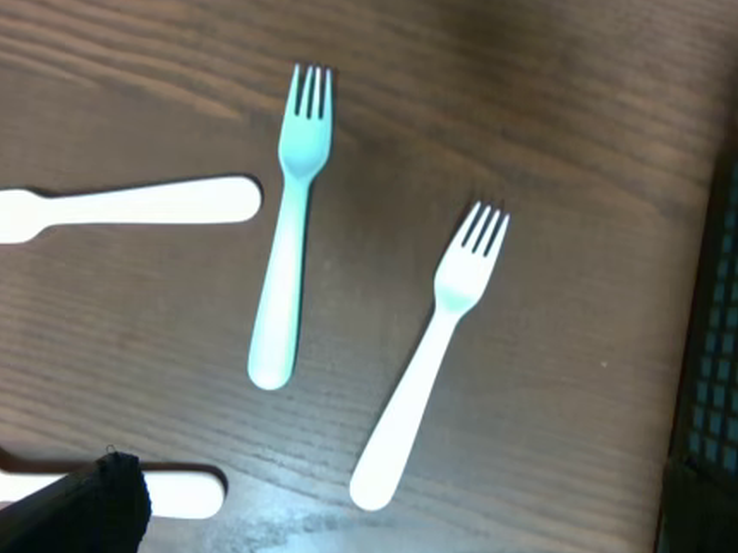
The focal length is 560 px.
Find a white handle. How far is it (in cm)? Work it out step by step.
Pixel: (385, 455)
Edge pixels: (363, 506), (446, 312)
Apparent size = √((446 - 363)² + (506 - 312)²) = 211 px
True size ≈ 10.6 cm
Distance from the camera = focal length · true size / apparent size = 560 · 10.6 / 211 = 28.1 cm
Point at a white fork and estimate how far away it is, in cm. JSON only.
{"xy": [0, 217], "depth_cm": 27.6}
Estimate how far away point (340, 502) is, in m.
0.280
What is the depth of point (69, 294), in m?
0.278
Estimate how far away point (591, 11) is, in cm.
29.6
